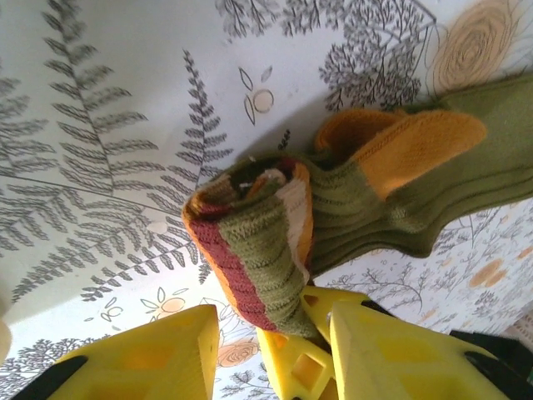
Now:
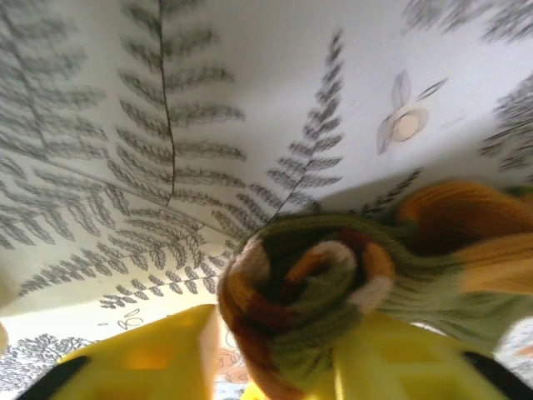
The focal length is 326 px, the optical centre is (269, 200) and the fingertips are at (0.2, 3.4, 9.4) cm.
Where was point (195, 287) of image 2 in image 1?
[156, 266]
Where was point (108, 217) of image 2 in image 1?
[70, 214]
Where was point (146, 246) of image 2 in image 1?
[105, 234]
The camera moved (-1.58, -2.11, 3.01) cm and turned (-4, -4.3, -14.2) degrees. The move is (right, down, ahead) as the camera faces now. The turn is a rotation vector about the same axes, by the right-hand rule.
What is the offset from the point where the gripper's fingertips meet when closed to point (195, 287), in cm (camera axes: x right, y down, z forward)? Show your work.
Same point in image 1: (156, 266)
Lens distortion: small
Corrected for the turn = (156, 266) rotated by (4, 4.3, 14.2) degrees = (174, 216)
Parallax in y = 216 - 287 = -71 px
Pixels from centre = 216 - 200 = 16 px
Depth = (focal length * move down - pixels from centre * move ahead) / parallax = (326 * (-2.11) - 16 * 3.01) / (-71) = (-687.86 - 48.16) / (-71) = -736.02 / (-71) = 10.4 cm
Right of the camera = (x - centre x) * depth / focal length = (195 - 269) * 10.4 / 326 = -2.4 cm
Down from the camera = (y - centre y) * depth / focal length = (287 - 200) * 10.4 / 326 = 2.8 cm
From the fingertips = (right, down, depth) - fingertips = (-2.4, 2.8, 10.4) - (0.2, 3.4, 9.4) = (-2.6, -0.6, 1.0) cm
Between the fingers? maybe
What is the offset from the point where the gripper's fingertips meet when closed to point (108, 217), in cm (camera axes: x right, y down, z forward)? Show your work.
Same point in image 1: (70, 214)
Lens distortion: small
Corrected for the turn = (70, 214) rotated by (4, 4.3, 14.2) degrees = (106, 147)
Parallax in y = 147 - 217 = -70 px
Pixels from centre = 147 - 200 = -53 px
Depth = (focal length * move down - pixels from centre * move ahead) / parallax = (326 * (-2.11) - (-53) * 3.01) / (-70) = (-687.86 - (-159.53)) / (-70) = -528.33 / (-70) = 7.5 cm
Right of the camera = (x - centre x) * depth / focal length = (108 - 269) * 7.5 / 326 = -3.7 cm
Down from the camera = (y - centre y) * depth / focal length = (217 - 200) * 7.5 / 326 = 0.4 cm
From the fingertips = (right, down, depth) - fingertips = (-3.7, 0.4, 7.5) - (0.2, 3.4, 9.4) = (-3.9, -3.0, -1.9) cm
Between the fingers? no
